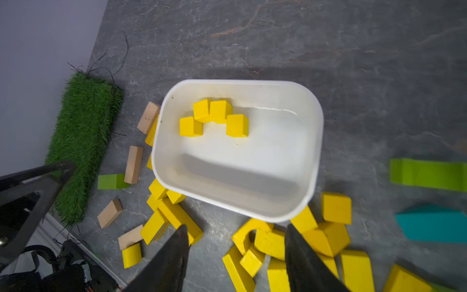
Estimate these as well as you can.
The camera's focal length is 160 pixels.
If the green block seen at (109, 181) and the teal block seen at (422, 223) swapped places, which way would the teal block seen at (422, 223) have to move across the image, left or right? Left
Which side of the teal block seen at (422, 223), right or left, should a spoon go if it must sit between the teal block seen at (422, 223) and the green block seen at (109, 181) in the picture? Left
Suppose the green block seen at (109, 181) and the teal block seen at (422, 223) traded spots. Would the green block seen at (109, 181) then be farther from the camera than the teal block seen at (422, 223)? No
